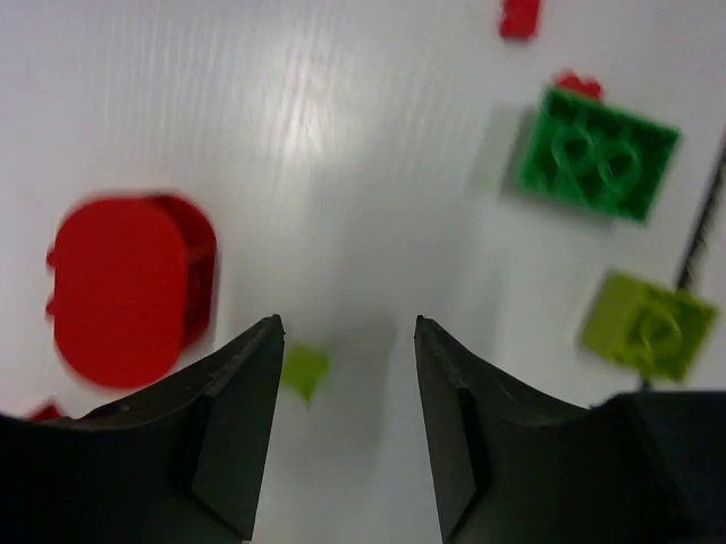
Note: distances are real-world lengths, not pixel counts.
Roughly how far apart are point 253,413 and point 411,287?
0.249 feet

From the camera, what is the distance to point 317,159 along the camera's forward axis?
0.156 metres

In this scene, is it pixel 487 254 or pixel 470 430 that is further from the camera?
pixel 487 254

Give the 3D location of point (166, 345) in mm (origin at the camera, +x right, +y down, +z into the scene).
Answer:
(-61, 22, 134)

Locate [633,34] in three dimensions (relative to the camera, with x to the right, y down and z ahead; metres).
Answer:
(0.092, -0.083, 0.152)

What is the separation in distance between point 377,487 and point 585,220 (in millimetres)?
135

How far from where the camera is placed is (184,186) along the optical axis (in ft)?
0.509

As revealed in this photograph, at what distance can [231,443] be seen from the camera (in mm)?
98

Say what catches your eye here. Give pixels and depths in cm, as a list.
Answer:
- green brick (596, 153): 14.2 cm

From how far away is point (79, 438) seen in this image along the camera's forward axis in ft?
0.153

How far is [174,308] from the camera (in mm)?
132

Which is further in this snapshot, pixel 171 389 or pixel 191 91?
pixel 191 91

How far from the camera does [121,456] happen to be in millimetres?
54

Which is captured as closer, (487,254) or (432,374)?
(432,374)

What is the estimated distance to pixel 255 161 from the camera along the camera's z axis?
0.155 m

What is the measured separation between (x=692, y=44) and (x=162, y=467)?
0.660 feet

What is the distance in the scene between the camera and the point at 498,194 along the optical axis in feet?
0.529

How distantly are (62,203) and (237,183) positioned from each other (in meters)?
0.062
